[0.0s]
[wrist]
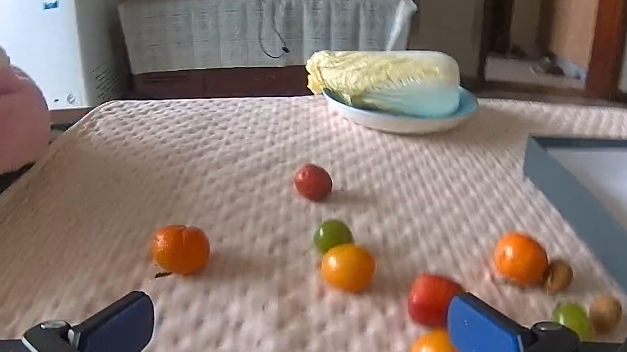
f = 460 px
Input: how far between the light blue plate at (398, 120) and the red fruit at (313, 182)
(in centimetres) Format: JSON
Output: {"value_cm": 17.1}
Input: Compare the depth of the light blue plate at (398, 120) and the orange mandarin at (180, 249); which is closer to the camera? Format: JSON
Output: {"value": "orange mandarin"}
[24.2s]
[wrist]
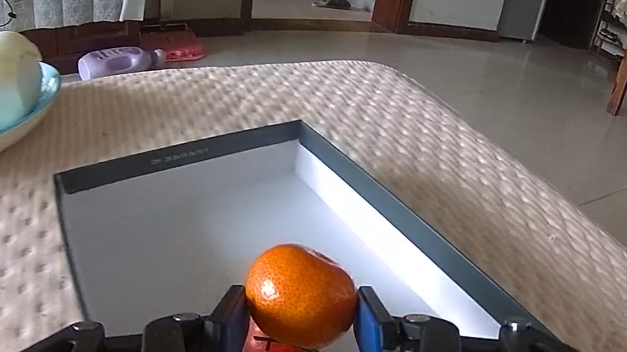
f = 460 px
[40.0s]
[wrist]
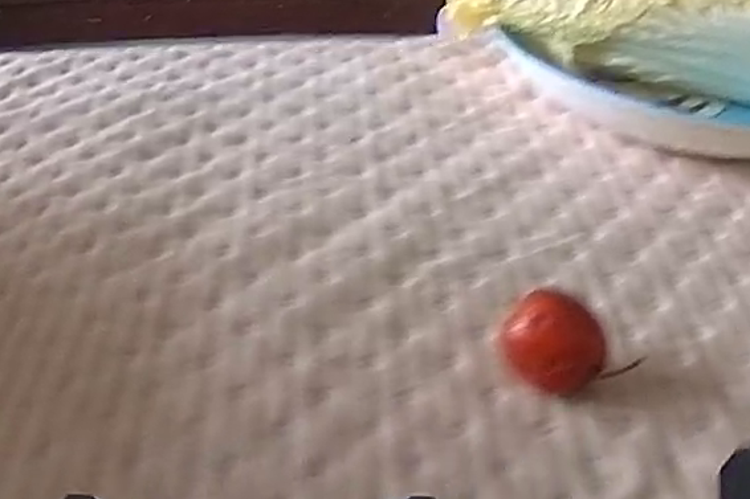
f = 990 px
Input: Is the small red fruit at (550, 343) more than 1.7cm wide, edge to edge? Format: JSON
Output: {"value": true}
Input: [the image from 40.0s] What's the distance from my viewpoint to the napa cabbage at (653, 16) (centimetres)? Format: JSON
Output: {"value_cm": 41.2}
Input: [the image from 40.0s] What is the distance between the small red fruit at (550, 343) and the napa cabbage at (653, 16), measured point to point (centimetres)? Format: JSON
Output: {"value_cm": 22.0}
